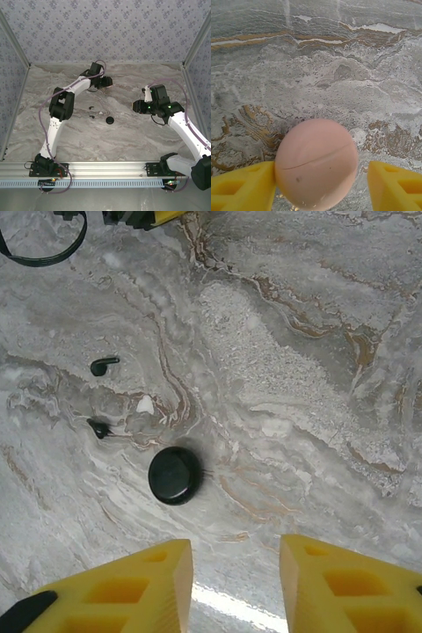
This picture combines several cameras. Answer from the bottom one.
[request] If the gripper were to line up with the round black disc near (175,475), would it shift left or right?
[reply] Left.
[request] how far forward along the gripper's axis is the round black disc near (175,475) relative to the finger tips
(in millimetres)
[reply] 162 millimetres along the approach axis.
